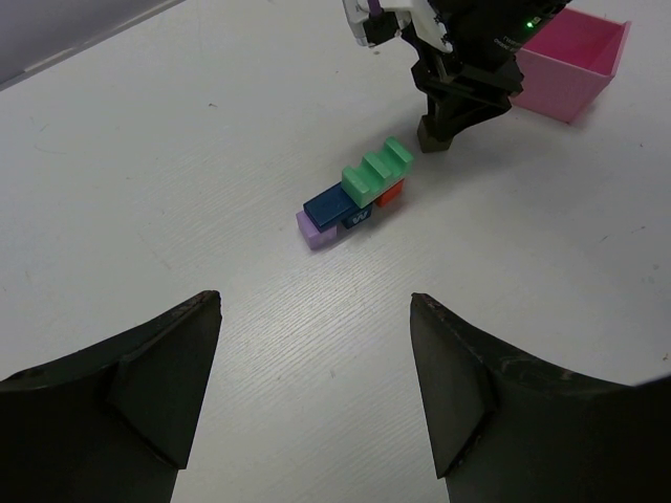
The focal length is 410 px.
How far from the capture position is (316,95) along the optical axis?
0.475 m

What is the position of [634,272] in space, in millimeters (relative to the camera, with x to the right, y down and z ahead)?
(299, 17, 395)

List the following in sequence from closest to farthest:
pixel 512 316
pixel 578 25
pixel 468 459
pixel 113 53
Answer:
pixel 468 459 → pixel 512 316 → pixel 578 25 → pixel 113 53

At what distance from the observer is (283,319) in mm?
390

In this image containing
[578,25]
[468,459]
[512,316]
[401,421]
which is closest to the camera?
[468,459]

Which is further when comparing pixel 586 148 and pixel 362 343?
pixel 586 148

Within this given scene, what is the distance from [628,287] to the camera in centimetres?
39.1

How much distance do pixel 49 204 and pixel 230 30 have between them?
0.297m

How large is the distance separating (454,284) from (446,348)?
0.308 metres

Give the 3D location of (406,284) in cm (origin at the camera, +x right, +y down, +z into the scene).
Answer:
(7.6, 2.8, 39.8)

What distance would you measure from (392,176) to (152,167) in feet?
0.872

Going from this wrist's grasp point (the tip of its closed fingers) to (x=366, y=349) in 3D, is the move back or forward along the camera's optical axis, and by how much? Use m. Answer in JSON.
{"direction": "forward", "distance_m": 0.229}

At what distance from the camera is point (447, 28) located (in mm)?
293

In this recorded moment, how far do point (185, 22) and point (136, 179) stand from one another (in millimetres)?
229

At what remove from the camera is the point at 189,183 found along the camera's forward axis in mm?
441

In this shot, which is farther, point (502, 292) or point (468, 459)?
point (502, 292)

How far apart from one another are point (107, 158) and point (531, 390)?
1.632 ft

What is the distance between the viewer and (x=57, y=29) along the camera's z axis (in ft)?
1.696

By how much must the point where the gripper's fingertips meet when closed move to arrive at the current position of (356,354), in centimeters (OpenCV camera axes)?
(3.2, 7.4, 22.7)

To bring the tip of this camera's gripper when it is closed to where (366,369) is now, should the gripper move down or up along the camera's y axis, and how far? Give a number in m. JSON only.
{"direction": "down", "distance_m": 0.086}

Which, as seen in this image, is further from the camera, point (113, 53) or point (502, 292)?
point (113, 53)

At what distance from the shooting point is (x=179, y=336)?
4.32 inches

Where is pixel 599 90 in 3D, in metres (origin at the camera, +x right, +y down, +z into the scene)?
(0.269, -0.163, 0.403)

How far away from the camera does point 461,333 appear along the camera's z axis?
0.101 metres

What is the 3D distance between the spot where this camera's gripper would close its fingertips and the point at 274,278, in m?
0.258

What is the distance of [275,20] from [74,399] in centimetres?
55.4

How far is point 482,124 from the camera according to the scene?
17.97 inches
